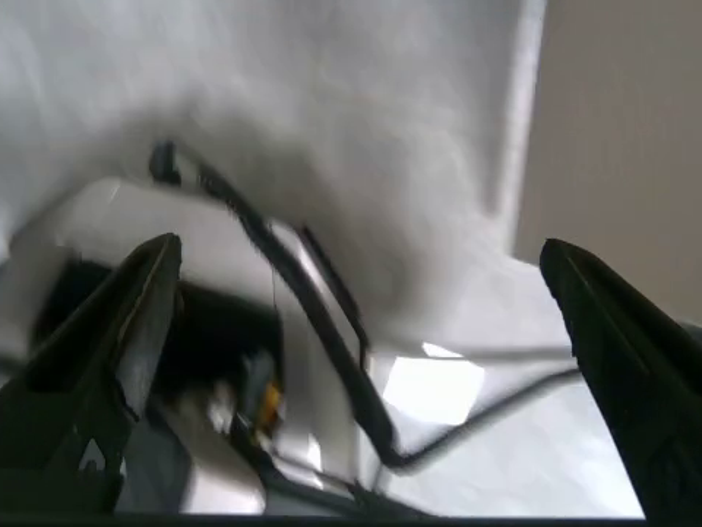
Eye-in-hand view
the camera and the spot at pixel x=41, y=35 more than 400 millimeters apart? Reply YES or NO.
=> YES.
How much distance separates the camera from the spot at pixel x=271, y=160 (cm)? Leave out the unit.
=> 74.1
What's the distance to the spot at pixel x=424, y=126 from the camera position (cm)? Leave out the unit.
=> 71.7
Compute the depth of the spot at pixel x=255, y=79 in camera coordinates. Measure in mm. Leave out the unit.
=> 728
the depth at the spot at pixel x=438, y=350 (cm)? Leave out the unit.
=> 77.7
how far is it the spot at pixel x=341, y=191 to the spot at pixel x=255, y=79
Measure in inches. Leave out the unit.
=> 8.5
